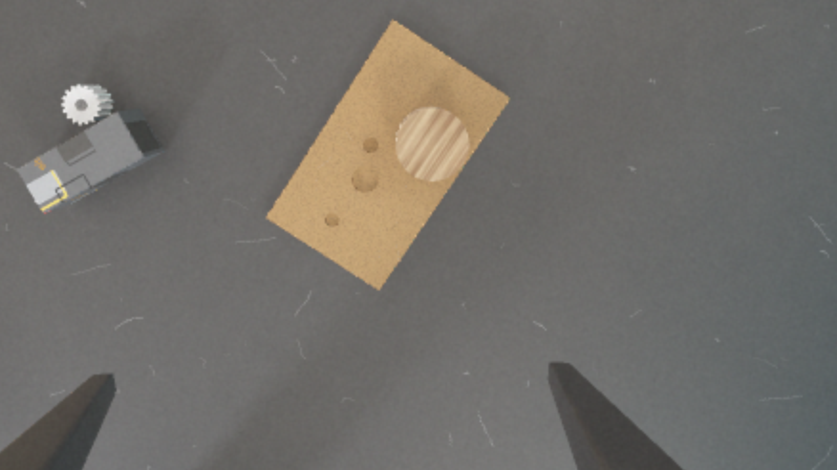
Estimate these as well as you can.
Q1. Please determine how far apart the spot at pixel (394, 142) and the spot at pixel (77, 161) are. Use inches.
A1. 8 inches.

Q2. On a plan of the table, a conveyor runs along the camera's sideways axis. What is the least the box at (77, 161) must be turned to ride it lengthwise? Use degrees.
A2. 28 deg.

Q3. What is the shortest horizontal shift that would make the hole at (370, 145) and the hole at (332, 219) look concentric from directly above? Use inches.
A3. 2 inches.

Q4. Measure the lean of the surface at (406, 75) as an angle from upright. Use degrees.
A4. 90 deg.

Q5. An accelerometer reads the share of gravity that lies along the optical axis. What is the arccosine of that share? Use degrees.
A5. 13 deg.

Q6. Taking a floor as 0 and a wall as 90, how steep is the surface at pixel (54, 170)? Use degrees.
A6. 0 deg.

